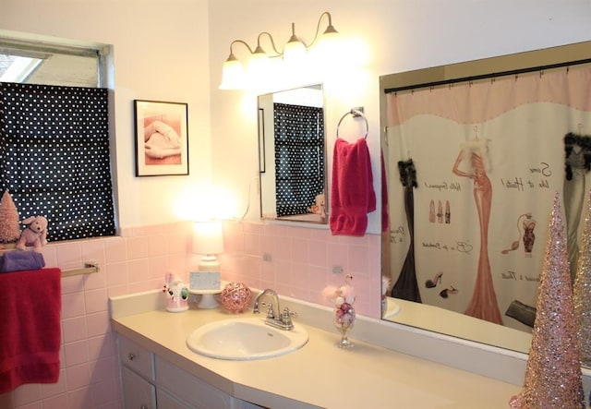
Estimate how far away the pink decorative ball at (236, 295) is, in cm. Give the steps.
Edges: (220, 297), (252, 297)
Actual span ≈ 15.2 cm
Apparent span = 252 - 220 = 32 px
Focal length ≈ 510 px
Depth = focal length · actual span / apparent span = 510 · 15.2 / 32 = 242.2 cm
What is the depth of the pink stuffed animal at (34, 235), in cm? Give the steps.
Edges: (37, 216), (37, 251)
Actual span ≈ 14.4 cm
Apparent span = 251 - 216 = 35 px
Depth = focal length · actual span / apparent span = 510 · 14.4 / 35 = 209.8 cm
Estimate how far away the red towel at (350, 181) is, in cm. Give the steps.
Edges: (358, 139), (354, 236)
Actual span ≈ 37.0 cm
Apparent span = √((358 - 354)² + (236 - 139)²) = 97 px
Depth = focal length · actual span / apparent span = 510 · 37.0 / 97 = 194.5 cm
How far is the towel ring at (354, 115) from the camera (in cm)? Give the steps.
Edges: (336, 125), (368, 125)
Actual span ≈ 12.5 cm
Apparent span = 368 - 336 = 32 px
Depth = focal length · actual span / apparent span = 510 · 12.5 / 32 = 199.2 cm
